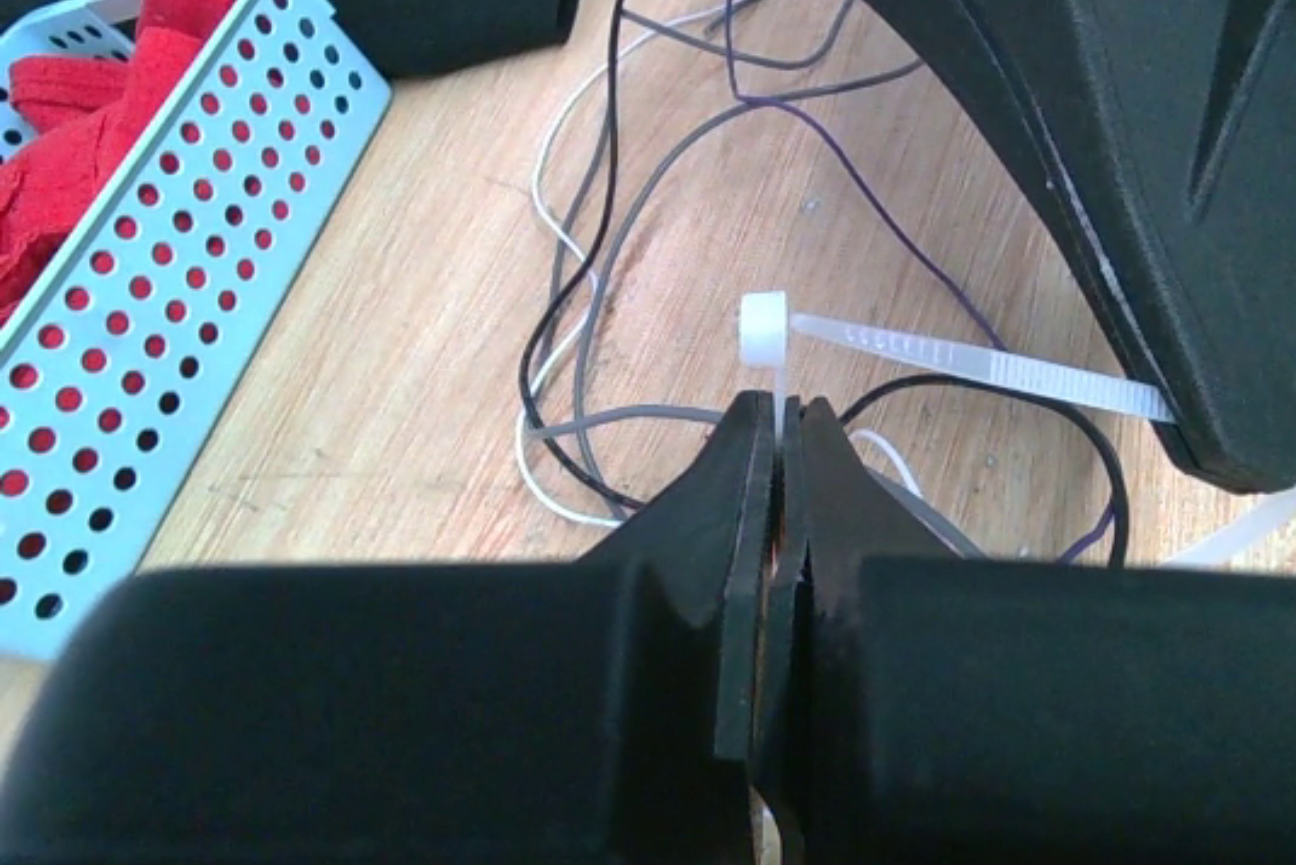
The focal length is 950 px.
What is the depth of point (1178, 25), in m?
0.129
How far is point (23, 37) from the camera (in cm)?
47.2
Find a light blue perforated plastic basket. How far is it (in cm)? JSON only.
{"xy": [132, 340], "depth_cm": 33.1}
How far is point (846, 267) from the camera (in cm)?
28.4
